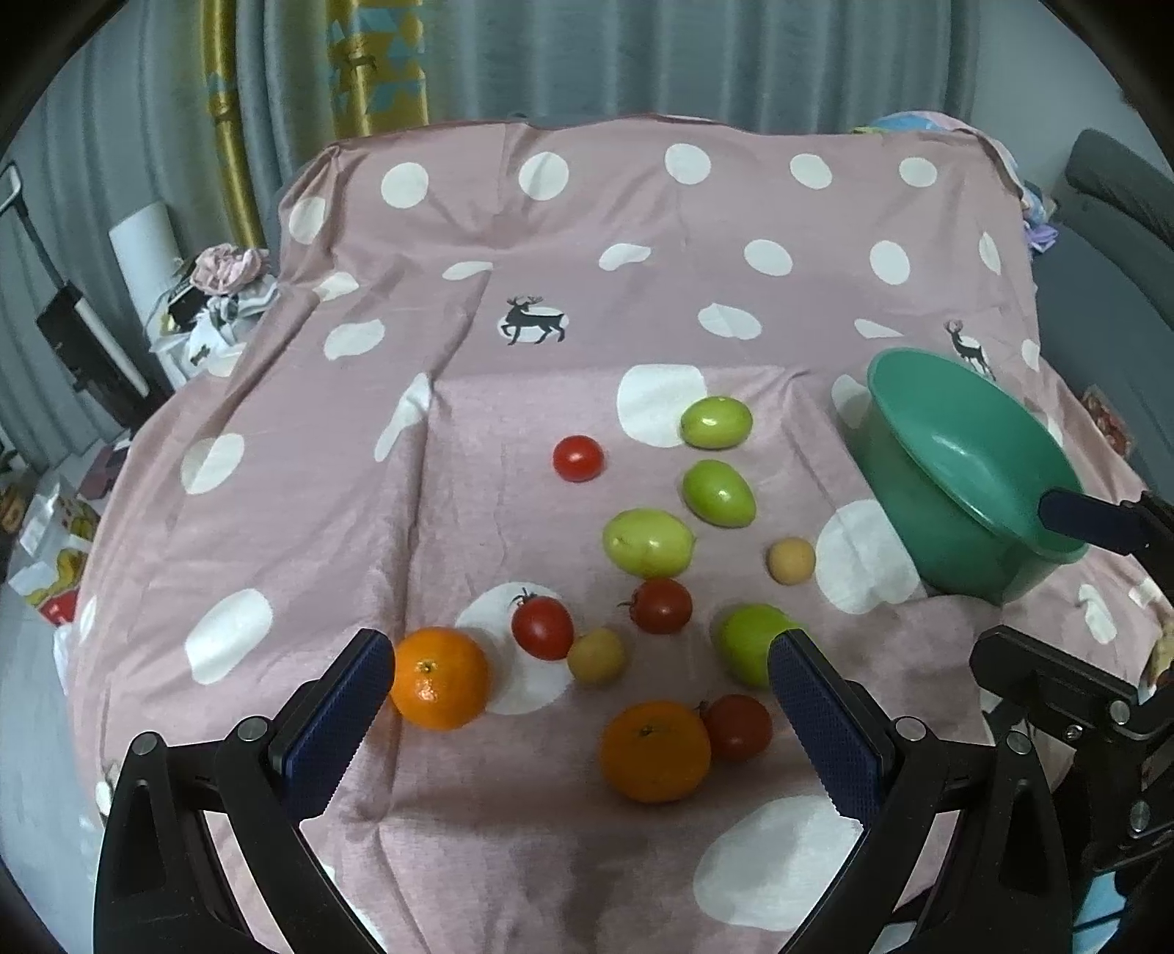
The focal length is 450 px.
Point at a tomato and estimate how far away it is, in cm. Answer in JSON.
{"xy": [577, 455], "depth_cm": 27.3}
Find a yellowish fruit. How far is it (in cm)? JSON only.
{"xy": [596, 657], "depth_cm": 19.0}
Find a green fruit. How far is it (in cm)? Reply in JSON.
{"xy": [650, 544], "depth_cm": 22.4}
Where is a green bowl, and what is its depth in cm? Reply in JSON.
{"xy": [952, 455], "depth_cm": 29.4}
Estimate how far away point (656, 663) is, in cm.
20.7
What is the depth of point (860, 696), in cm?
7.3
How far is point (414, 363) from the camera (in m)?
0.370
